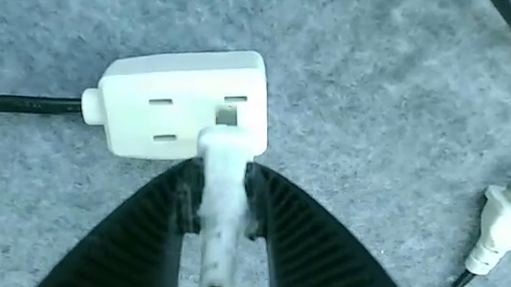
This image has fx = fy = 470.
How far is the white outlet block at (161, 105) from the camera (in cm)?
14.5
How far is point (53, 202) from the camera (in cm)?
18.0
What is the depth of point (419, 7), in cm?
14.4
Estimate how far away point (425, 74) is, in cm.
15.4
